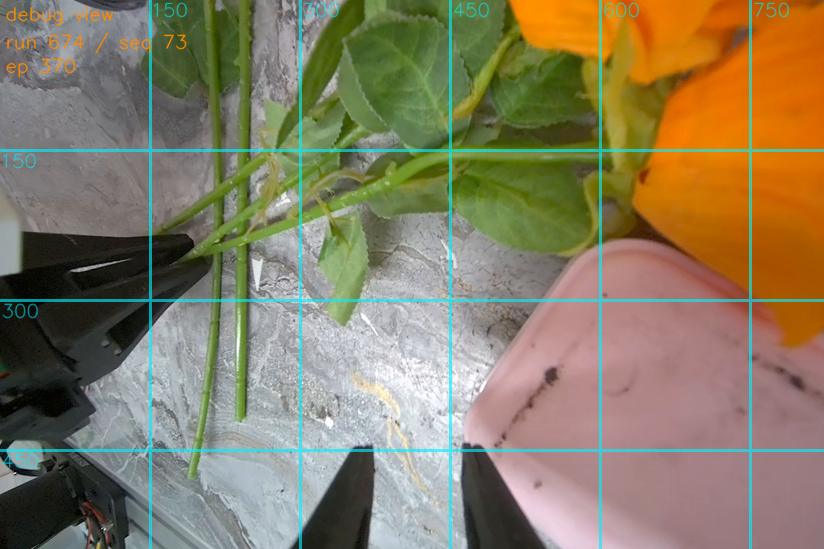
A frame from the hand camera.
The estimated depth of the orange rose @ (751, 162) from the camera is six centimetres.
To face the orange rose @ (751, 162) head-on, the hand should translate six centimetres to the right and eight centimetres up.
